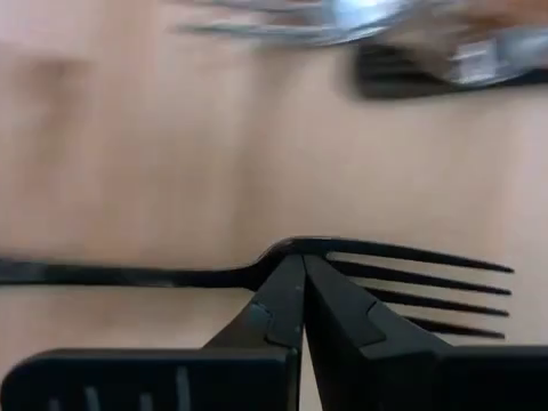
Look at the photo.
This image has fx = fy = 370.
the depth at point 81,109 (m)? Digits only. 0.096
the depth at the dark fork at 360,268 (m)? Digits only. 0.115
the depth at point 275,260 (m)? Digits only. 0.109
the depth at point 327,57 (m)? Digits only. 0.106
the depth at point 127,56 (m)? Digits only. 0.097
